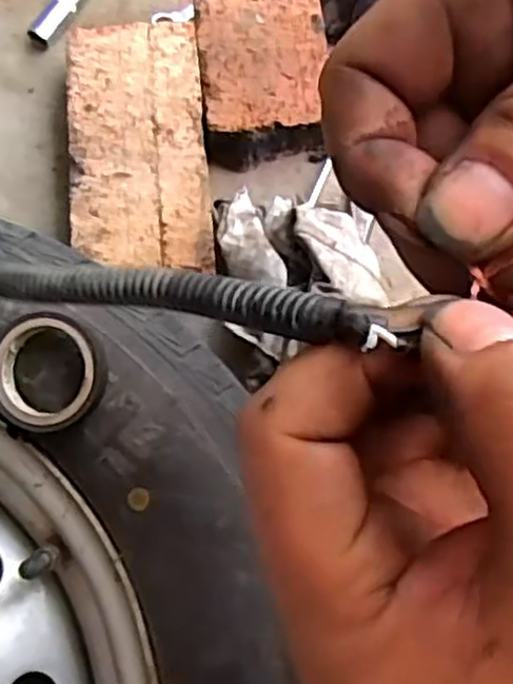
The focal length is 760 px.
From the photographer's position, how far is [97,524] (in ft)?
1.296

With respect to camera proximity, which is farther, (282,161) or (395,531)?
(282,161)

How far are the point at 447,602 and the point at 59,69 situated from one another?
2.050ft

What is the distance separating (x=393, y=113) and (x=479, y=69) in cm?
2.1

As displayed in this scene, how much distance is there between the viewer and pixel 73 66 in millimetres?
605

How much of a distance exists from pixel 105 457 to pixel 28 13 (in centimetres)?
48.3

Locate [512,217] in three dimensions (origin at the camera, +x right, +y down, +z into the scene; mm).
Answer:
(50, -24, 149)

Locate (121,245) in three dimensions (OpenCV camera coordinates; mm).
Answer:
(-103, -74, 572)

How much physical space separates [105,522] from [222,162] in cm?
32.6

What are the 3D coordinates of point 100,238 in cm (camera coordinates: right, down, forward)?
(-11.9, -7.9, 57.3)

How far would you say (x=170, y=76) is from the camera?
0.607 m

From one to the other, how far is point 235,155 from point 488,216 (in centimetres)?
48.5

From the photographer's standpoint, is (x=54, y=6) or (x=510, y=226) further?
(x=54, y=6)

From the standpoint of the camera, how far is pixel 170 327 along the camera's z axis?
0.434 meters

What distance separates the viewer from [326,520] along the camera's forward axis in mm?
145

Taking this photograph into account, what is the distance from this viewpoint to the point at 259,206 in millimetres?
605

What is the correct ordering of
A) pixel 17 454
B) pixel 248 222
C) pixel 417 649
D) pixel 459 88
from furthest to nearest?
pixel 248 222 > pixel 17 454 > pixel 459 88 > pixel 417 649

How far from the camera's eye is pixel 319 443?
14.8cm

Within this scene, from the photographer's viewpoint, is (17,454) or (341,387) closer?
(341,387)

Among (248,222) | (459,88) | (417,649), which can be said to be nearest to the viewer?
(417,649)

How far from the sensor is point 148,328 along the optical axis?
42.0cm

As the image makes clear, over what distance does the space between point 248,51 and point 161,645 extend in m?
0.454

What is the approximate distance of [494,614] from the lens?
129 millimetres
